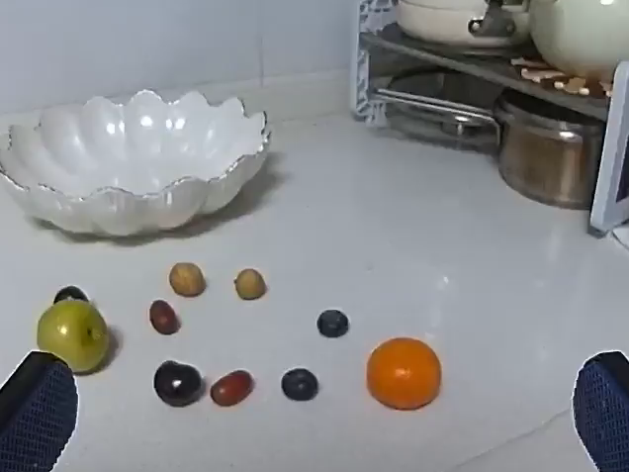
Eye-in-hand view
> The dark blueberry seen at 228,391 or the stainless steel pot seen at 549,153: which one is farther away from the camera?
the stainless steel pot
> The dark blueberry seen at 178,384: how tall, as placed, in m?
0.021 meters
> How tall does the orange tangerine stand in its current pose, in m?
0.034 meters
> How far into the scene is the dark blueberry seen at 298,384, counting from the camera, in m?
0.355 meters
